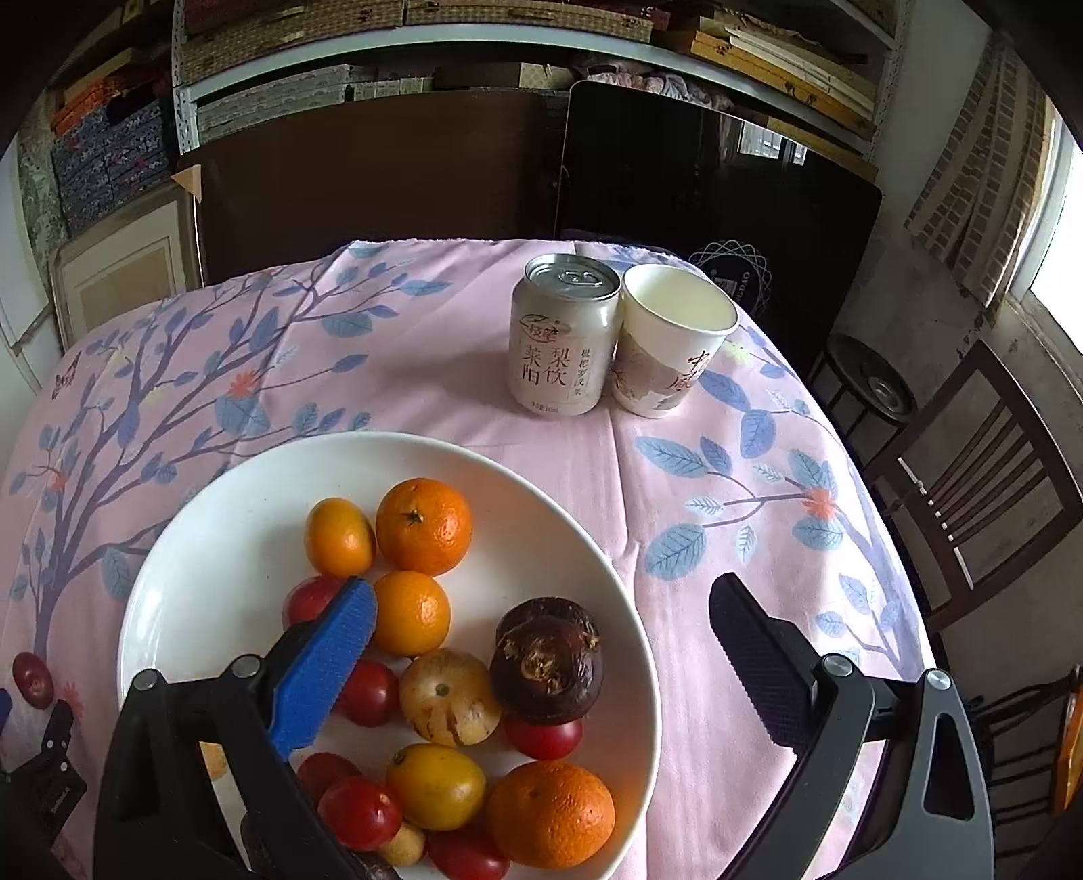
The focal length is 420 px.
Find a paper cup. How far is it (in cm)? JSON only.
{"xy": [648, 359], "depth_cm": 23.4}
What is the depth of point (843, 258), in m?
0.894
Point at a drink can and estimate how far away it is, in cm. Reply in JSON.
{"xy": [566, 322], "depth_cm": 21.0}
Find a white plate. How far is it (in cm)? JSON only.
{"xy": [216, 579], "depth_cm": 16.0}
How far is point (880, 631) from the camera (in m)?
0.182
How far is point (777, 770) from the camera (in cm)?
14.2
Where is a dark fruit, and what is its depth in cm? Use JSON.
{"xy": [547, 664], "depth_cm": 13.2}
